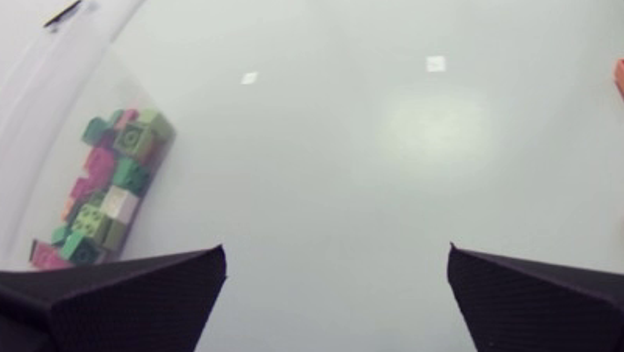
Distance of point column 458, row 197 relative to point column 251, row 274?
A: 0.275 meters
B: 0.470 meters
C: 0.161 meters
C
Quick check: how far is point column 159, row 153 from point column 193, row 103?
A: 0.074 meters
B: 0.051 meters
A
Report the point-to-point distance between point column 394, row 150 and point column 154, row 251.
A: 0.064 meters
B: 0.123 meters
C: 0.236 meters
C
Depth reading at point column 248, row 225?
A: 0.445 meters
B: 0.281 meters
B
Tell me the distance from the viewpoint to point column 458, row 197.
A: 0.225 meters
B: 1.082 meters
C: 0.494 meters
A
